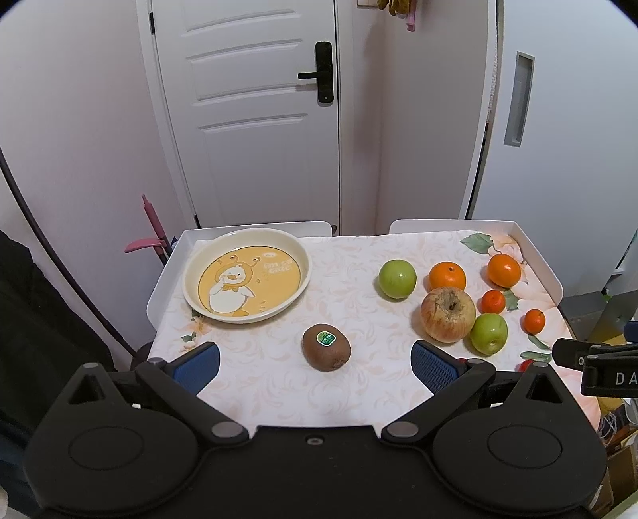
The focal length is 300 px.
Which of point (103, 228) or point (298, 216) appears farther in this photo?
point (298, 216)

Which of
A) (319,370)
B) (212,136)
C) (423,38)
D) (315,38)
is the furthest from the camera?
(212,136)

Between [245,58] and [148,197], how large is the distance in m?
0.703

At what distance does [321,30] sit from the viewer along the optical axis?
0.883m

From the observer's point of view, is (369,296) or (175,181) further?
(175,181)

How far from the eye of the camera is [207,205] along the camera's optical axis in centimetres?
140.9

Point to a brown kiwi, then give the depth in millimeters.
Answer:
(325, 352), 330 millimeters

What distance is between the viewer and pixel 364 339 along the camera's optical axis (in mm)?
378

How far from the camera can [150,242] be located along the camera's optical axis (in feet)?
2.054

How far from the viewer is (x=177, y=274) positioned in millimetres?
458

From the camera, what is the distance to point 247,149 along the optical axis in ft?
4.042

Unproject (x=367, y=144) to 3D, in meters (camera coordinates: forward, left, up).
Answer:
(1.235, -0.221, 0.585)

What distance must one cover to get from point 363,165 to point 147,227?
0.989 metres

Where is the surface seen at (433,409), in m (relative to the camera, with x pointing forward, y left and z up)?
(0.068, -0.030, -0.035)

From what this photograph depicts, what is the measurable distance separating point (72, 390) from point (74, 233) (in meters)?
0.871

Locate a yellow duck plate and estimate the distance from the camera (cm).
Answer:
(191,276), 43.8 cm

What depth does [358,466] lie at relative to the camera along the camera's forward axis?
0.050m

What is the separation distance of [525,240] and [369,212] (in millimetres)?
1060

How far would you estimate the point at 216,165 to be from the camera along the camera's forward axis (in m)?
1.271

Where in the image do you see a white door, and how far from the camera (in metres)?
(255, 120), 1.143 metres
